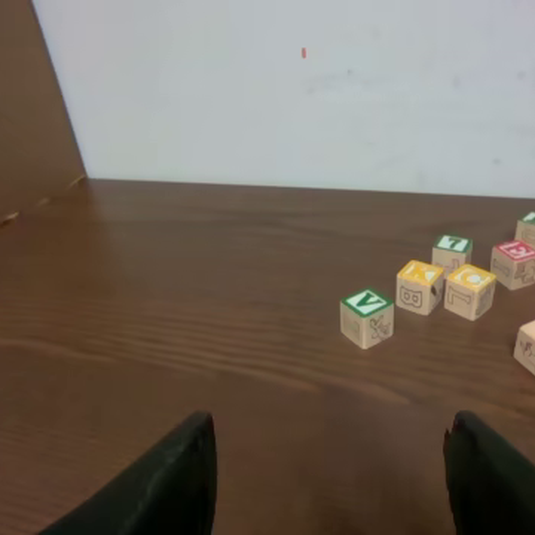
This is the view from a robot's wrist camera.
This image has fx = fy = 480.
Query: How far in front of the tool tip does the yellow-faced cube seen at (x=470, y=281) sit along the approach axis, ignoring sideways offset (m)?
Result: about 0.268 meters
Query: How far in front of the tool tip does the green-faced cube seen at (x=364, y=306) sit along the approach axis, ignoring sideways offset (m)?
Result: about 0.239 meters
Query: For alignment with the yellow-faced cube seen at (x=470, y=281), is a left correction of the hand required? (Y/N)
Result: N
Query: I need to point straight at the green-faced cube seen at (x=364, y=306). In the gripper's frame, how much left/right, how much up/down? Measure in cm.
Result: right: 2.8 centimeters / down: 11.1 centimeters
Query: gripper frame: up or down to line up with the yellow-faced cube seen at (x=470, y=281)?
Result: down
